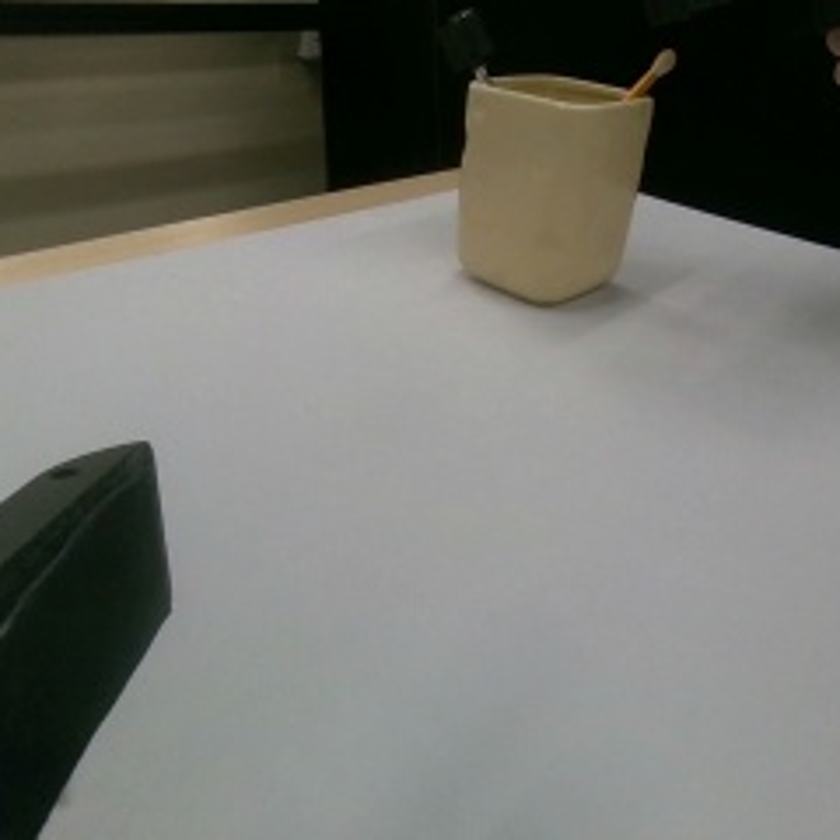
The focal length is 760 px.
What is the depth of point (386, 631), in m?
0.222
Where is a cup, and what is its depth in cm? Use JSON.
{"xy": [554, 131], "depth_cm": 37.8}
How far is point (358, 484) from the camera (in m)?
0.280
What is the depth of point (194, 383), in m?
0.332
